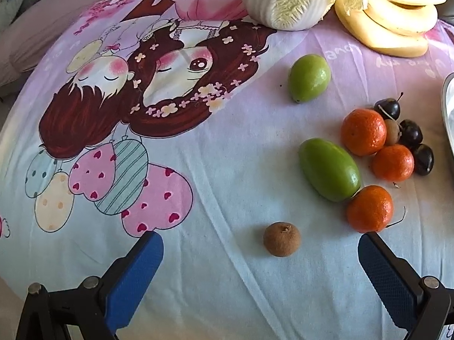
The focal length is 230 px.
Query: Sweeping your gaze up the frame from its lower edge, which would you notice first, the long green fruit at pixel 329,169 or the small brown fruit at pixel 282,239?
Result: The small brown fruit.
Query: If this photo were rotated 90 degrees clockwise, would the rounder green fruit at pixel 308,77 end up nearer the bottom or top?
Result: Bottom.
